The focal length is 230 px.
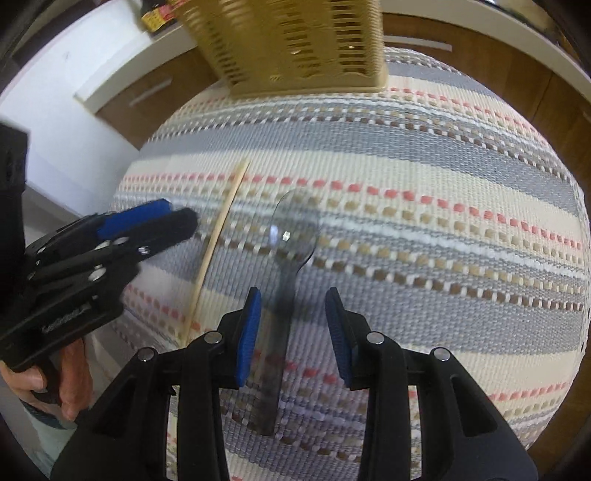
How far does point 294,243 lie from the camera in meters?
0.153

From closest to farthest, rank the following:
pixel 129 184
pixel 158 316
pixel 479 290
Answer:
pixel 479 290 → pixel 158 316 → pixel 129 184

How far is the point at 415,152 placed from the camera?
0.488ft

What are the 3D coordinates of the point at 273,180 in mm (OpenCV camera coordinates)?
(-17, -47, 175)

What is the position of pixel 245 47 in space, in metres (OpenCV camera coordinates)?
(-0.048, -0.187, 0.157)

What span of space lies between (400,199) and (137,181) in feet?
1.007

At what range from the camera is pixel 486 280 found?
10.7 cm

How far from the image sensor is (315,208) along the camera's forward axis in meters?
0.157

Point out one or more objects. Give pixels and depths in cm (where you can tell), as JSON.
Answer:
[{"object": "striped woven cloth", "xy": [443, 229], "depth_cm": 12.7}, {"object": "clear smoky plastic spoon", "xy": [284, 296]}]

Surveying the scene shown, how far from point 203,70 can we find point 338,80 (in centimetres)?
27.5

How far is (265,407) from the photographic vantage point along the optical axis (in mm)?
122

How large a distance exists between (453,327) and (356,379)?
0.088 meters

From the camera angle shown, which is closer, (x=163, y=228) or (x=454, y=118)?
(x=163, y=228)

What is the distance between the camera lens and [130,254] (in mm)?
87

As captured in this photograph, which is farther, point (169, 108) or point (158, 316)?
point (169, 108)

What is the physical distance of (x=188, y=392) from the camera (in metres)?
0.050

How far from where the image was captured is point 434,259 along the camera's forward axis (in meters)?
0.123

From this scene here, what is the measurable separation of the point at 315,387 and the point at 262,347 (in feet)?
0.142
